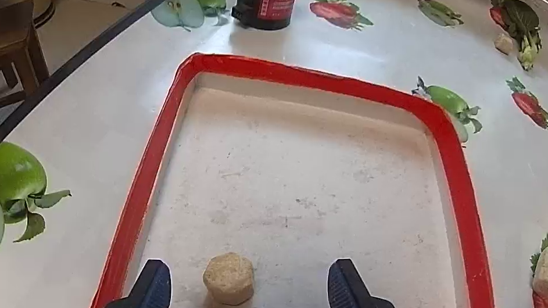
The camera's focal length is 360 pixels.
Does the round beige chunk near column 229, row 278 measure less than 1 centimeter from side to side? nope
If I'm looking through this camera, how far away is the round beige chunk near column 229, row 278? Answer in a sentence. Measured from the camera, the round beige chunk near column 229, row 278 is 16.5 centimeters away.
